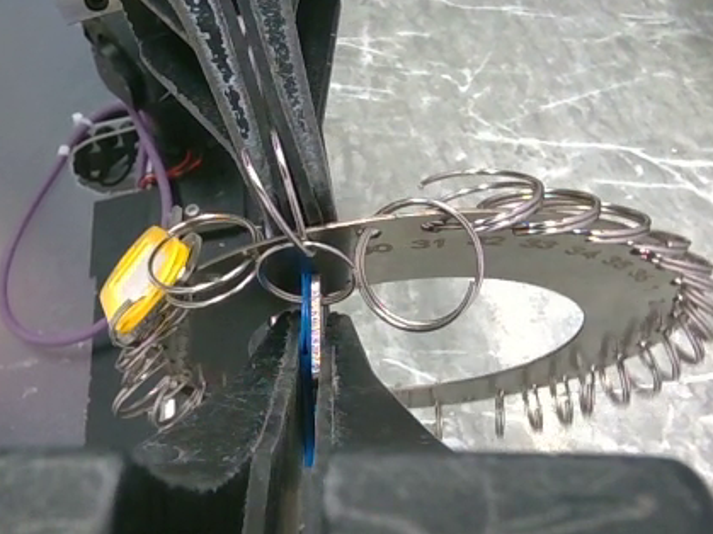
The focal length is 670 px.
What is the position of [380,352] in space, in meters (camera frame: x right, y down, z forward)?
(0.014, 0.052, 0.411)

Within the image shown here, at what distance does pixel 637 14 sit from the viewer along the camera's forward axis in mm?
517

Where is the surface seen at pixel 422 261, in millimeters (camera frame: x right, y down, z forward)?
(13, -1, 137)

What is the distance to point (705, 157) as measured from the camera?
446mm

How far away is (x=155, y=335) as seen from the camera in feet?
0.47

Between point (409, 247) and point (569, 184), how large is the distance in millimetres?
348

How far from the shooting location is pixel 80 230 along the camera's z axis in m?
0.48

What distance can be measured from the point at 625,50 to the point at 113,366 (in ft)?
1.41

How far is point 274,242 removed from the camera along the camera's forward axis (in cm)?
12.5

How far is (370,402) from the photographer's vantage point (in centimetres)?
9.4

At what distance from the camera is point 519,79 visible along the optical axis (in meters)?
0.50

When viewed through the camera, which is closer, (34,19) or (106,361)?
(106,361)

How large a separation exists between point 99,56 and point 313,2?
0.28 metres

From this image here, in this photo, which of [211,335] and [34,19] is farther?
[34,19]

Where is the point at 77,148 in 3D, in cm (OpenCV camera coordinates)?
(-21.9, -9.3, 51.5)

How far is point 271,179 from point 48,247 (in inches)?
16.30

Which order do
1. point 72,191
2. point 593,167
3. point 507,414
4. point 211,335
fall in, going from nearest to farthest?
point 211,335 < point 507,414 < point 593,167 < point 72,191

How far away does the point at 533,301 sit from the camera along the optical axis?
0.41 metres

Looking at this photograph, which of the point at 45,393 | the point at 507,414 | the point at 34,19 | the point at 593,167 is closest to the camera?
the point at 507,414

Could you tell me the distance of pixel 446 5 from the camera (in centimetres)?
55.0

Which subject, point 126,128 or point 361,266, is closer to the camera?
point 361,266

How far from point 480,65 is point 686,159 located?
0.535ft

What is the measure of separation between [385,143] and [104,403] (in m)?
0.26
